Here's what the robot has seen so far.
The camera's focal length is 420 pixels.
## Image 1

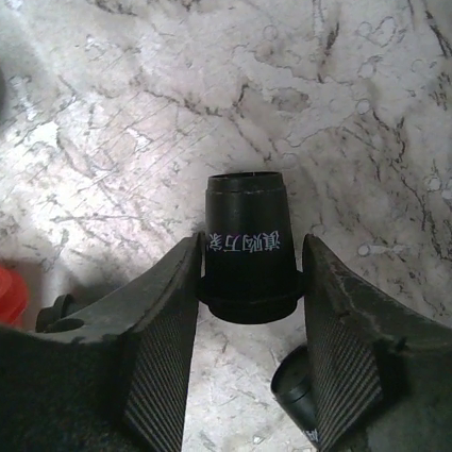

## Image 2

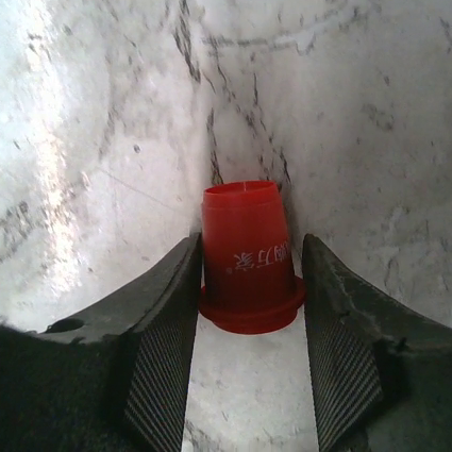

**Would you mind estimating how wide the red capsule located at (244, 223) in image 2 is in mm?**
27 mm

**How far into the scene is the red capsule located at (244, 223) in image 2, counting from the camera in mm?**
126 mm

